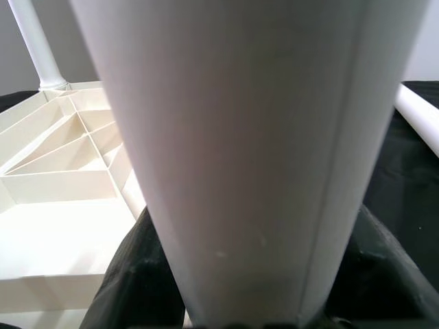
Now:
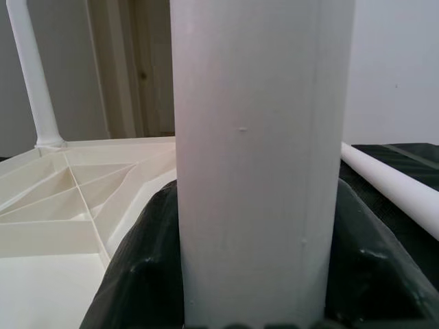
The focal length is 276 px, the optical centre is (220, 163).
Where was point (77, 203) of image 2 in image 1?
[91, 150]
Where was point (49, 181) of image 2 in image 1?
[59, 128]
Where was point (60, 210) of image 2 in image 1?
[75, 158]
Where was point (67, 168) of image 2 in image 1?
[75, 113]
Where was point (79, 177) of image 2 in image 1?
[89, 122]
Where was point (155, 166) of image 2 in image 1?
hidden
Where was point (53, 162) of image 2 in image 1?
[60, 107]
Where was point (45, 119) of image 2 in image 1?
[44, 60]
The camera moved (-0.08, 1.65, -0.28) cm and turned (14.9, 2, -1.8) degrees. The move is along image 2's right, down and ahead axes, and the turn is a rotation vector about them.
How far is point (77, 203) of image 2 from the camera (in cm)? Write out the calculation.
Match in image 1: (91, 150)
Lens distortion: small
Without the rotation = (91, 150) rotated by (-14.9, -2, 1.8) degrees = (76, 219)
Disparity in y = 219 - 203 = 16 px
Pixels from centre = 219 - 163 = 56 px
Depth = (focal length * move down - pixels from centre * move ahead) / disparity = (276 * 1.65 - 56 * (-0.28)) / 16 = (455.4 - (-15.68)) / 16 = 471.08 / 16 = 29.4 cm
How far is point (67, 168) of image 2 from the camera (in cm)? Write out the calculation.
Match in image 1: (75, 113)
Lens distortion: small
Without the rotation = (75, 113) rotated by (-14.9, -2, 1.8) degrees = (65, 180)
Disparity in y = 180 - 168 = 12 px
Pixels from centre = 180 - 163 = 17 px
Depth = (focal length * move down - pixels from centre * move ahead) / disparity = (276 * 1.65 - 17 * (-0.28)) / 12 = (455.4 - (-4.76)) / 12 = 460.16 / 12 = 38.3 cm
